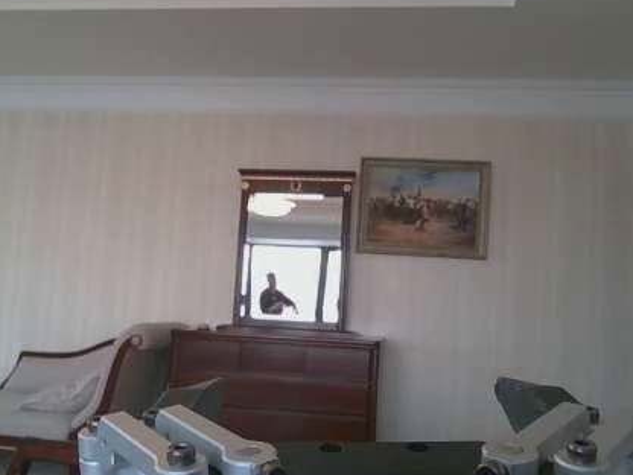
Input: Tell me how far into the scene the framed painting seen at (422, 206) sits, measured from the camera. Measure in cm. Format: JSON
Output: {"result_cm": 374}
Input: Tell me how far into the scene the dark dresser seen at (274, 382) sits, measured from the camera. Measure in cm. Format: JSON
Output: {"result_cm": 326}
Input: Tell me how far into the scene the point at (288, 104) sits, measured from the camera. Measure in cm. Format: JSON
Output: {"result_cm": 394}
Input: Tell me how far into the scene the point at (463, 349) sits, measured from the camera. Measure in cm. Format: JSON
Output: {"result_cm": 361}
Input: Tell me how far into the scene the point at (387, 98) sits, measured from the camera. Measure in cm. Format: JSON
Output: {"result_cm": 386}
Input: Tell me how far into the scene the point at (6, 221) sits, measured from the camera. Measure in cm. Format: JSON
Output: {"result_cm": 410}
Input: Find the distance between the point at (580, 200) and the camera. Measure in cm. Format: JSON
Output: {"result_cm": 361}
Input: Give me the direct distance from the dark dresser seen at (274, 382) to the framed painting seen at (422, 206). Measure in cm. Format: JSON
Output: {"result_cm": 141}
